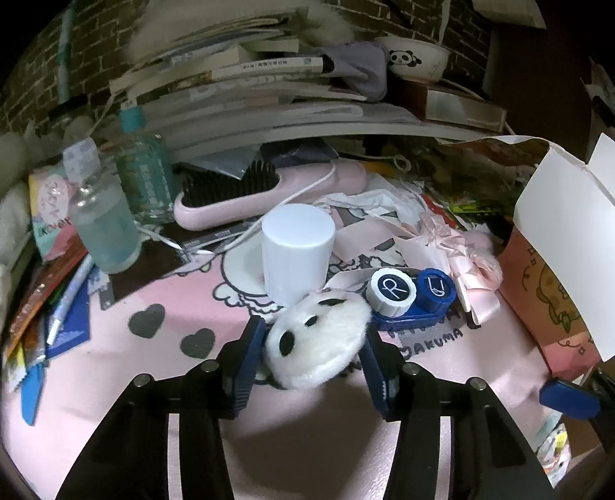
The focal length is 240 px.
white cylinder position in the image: 296,252
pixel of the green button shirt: green button shirt not visible
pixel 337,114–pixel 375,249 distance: 13 cm
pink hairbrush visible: yes
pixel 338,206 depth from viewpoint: 22 cm
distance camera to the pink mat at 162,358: 11 cm
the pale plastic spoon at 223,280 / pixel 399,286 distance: no pale plastic spoon in view
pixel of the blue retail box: no blue retail box visible
